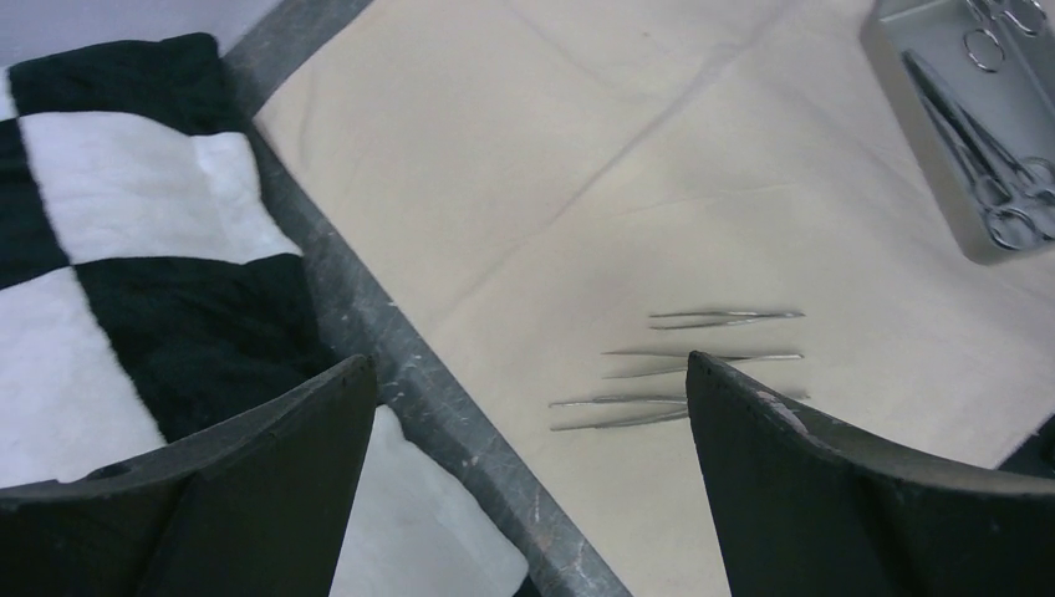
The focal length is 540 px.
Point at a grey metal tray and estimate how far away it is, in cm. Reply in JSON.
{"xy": [921, 25], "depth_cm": 38.8}
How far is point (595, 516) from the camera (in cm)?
36.0
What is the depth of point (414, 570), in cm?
28.4
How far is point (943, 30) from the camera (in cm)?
38.3
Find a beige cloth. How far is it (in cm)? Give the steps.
Position in the image: (580, 164)
Endpoints: (476, 399), (874, 81)
Span in the image = √((874 - 476)² + (399 - 81)²) = 509 px
Physical span ≈ 37.1 cm
Depth = focal length · physical span / span in the image = 540 · 37.1 / 509 = 39.4 cm
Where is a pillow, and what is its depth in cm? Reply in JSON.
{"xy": [159, 335], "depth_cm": 29.4}
